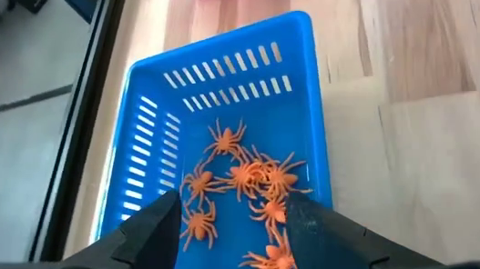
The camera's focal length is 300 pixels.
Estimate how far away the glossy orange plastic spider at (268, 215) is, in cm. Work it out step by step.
Real size ~ 2.0 cm
Opposite edges: (266, 203), (272, 239)
Apparent size = sqrt((272 - 266)**2 + (239 - 203)**2) = 36 px
Distance = focal length * real size / apparent size = 300 * 2.0 / 36 = 16.7 cm
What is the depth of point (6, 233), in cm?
167.4
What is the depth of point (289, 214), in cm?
9.9
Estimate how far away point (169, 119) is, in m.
0.208
